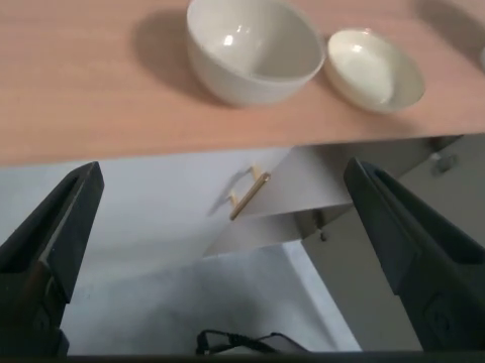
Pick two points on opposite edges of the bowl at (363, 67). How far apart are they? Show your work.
Real size ≈ 13.9 cm
Edges: (328, 44), (416, 102)
Size in pixels = √((416 - 328)² + (102 - 44)²) = 105 px
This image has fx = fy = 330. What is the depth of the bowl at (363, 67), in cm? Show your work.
Distance = focal length × real size / size in pixels = 330 × 13.9 / 105 = 43.7 cm
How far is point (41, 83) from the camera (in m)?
0.270
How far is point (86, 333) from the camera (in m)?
0.892
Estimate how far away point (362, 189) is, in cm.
12.0
